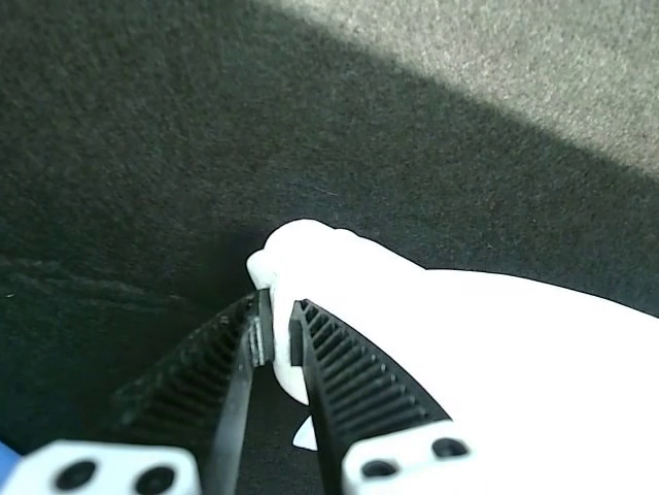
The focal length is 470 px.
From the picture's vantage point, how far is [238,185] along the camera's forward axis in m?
0.162

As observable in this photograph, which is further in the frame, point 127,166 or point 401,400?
point 127,166

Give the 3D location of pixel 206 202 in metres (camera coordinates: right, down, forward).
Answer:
(-0.038, -0.013, 0.162)

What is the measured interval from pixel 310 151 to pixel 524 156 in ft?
0.261

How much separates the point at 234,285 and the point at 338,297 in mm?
39

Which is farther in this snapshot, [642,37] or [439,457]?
[642,37]

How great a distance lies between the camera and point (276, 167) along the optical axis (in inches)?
6.38

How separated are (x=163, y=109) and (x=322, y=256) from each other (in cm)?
7.2

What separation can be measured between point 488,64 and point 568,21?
0.030 metres

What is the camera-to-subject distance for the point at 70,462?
0.071 m

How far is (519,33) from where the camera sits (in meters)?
0.159

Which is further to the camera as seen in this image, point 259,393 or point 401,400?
point 259,393

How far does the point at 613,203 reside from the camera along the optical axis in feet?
0.605

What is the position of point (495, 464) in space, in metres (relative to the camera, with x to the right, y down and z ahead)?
(0.028, 0.035, 0.073)

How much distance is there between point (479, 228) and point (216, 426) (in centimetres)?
12.9

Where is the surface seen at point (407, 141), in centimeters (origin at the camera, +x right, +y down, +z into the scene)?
(3.1, -3.4, 16.3)

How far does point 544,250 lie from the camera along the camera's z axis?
187 mm

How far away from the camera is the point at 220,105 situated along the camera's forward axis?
0.154 meters

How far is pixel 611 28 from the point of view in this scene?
0.526ft

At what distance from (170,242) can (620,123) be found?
17.0 cm

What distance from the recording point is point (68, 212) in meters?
0.161
